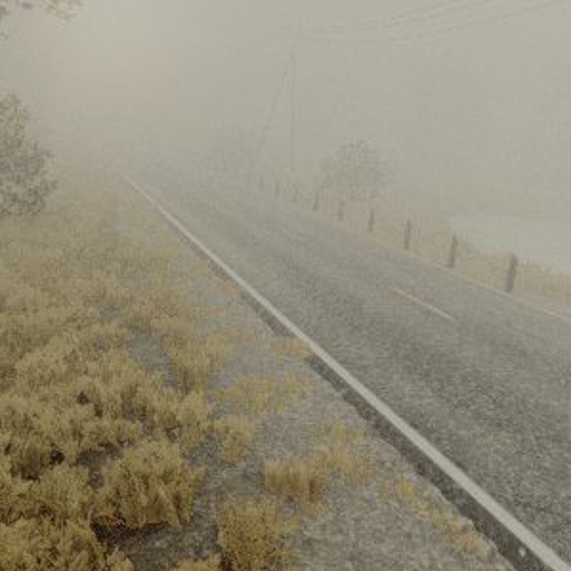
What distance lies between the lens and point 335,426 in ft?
25.7

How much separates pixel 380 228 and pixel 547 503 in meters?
20.8

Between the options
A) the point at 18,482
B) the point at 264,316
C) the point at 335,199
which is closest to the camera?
the point at 18,482

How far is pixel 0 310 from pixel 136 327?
224 centimetres

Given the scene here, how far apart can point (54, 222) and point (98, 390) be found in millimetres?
10934

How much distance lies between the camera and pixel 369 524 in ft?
20.7

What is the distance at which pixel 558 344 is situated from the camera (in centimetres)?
1232

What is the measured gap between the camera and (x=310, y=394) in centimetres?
898

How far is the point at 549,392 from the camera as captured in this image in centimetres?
971

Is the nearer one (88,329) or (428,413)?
(428,413)

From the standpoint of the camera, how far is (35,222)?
17.1 meters

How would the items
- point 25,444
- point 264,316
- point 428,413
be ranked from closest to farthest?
point 25,444, point 428,413, point 264,316

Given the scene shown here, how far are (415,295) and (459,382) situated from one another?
5.05 m

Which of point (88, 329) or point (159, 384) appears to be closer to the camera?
point (159, 384)

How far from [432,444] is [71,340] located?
513cm

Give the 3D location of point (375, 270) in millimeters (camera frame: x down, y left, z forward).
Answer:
(-521, -2334, 16620)

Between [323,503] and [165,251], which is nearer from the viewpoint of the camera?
[323,503]

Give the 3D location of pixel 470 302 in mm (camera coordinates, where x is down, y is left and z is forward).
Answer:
(276, -4202, 14638)

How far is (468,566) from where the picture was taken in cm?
599

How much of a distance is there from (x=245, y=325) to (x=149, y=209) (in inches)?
494

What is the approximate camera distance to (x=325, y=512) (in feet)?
20.9

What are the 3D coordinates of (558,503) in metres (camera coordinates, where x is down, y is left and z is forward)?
(2.14, -2.75, 6.86)
